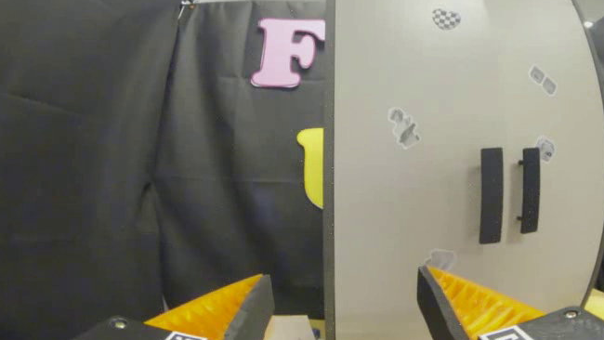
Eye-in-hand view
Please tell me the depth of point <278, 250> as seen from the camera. Approx. 965 mm
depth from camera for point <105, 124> Approx. 743 mm
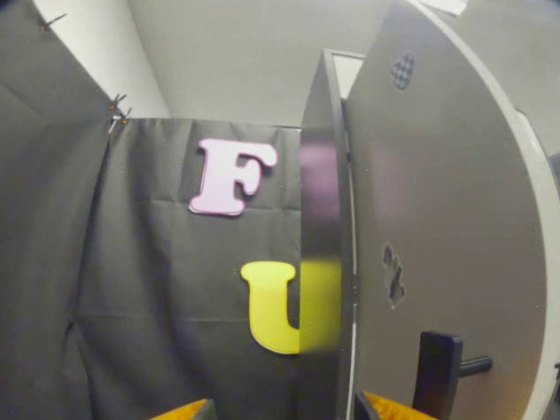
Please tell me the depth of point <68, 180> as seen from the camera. Approx. 673 mm
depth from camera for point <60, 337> Approx. 504 mm
